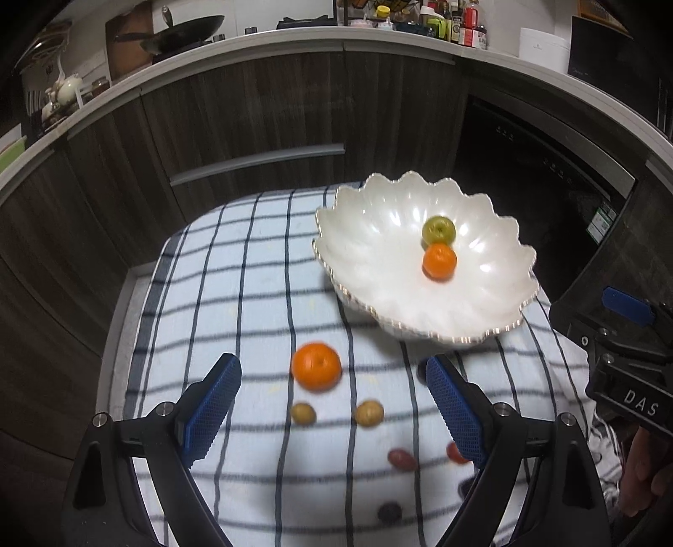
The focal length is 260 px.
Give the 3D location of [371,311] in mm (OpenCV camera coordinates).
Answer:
(33, 22, 225)

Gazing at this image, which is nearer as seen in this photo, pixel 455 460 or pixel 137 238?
pixel 455 460

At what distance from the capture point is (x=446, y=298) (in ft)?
0.965

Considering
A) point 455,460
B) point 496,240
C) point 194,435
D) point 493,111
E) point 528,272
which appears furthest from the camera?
point 493,111

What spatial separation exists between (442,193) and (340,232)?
18.1cm

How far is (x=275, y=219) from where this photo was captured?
404 mm

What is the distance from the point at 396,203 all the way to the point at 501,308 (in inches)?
8.55

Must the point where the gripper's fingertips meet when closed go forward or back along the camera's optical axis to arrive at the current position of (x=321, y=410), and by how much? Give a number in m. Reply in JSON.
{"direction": "forward", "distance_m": 0.097}

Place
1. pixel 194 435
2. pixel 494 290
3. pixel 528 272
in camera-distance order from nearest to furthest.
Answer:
pixel 194 435
pixel 528 272
pixel 494 290

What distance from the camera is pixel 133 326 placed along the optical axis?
808 mm

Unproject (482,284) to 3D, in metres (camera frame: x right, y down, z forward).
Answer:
(0.199, -0.003, 0.302)

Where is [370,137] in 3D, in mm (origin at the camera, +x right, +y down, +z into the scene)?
(120, -477, 722)

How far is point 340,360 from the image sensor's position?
0.791ft

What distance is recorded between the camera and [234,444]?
202mm

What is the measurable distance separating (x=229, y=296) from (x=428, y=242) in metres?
0.271

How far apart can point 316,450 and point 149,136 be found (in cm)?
87.9

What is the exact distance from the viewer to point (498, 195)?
61.8 centimetres

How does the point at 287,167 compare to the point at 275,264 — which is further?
the point at 287,167

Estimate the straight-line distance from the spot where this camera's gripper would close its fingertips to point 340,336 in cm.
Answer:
14.9

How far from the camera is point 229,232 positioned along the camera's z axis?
0.388m

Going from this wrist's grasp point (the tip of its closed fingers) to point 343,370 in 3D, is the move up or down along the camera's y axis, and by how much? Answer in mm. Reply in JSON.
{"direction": "down", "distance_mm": 51}

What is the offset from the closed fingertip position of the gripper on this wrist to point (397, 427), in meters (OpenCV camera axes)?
(0.061, 0.099, 0.083)

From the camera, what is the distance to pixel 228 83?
498mm

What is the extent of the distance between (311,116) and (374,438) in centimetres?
77.8

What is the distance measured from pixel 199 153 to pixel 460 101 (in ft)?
2.806

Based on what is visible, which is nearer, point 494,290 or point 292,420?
point 292,420

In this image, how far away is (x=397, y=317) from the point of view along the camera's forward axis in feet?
0.911
